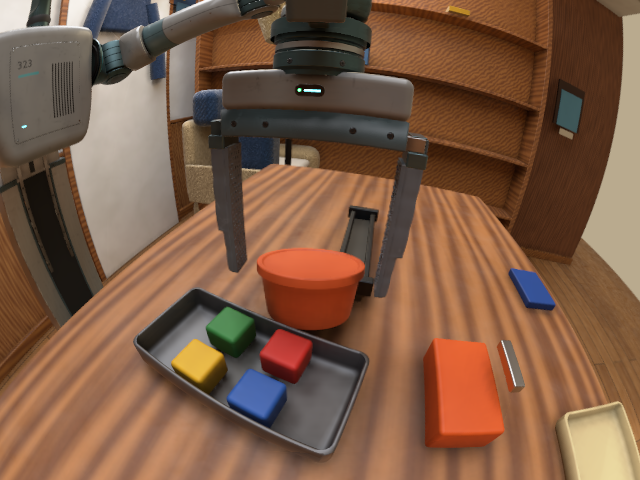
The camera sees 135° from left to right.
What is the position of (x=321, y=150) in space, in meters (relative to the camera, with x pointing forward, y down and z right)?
(1.864, -0.639, 0.011)

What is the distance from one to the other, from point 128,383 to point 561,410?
1.444 ft

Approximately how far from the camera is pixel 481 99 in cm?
142.4

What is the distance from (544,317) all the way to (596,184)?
8.891 feet

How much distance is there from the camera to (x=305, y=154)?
5.943 ft

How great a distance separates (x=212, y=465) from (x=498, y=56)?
7.168 feet

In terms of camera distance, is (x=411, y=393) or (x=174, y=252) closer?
(x=411, y=393)

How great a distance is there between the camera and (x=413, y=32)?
1.321 m

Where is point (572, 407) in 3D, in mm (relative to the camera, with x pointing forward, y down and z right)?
(162, 185, 278)

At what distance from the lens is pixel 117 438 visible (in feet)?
0.444

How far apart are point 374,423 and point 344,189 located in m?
0.558

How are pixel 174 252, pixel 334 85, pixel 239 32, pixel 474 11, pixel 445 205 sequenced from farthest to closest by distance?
1. pixel 239 32
2. pixel 474 11
3. pixel 445 205
4. pixel 174 252
5. pixel 334 85

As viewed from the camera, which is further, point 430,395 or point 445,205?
point 445,205

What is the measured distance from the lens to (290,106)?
0.160 meters

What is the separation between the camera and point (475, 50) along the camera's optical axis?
1.269 m

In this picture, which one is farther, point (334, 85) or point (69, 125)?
point (69, 125)

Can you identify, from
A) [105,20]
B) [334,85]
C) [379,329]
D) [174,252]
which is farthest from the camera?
[105,20]

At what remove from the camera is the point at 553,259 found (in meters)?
2.012

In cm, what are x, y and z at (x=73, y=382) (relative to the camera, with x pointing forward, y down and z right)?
(16.2, 14.2, -24.5)

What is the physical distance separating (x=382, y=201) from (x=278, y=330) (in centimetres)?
46.0

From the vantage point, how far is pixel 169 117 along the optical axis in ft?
5.701

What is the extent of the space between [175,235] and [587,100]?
2.945 metres

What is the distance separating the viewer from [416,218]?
1.805 feet
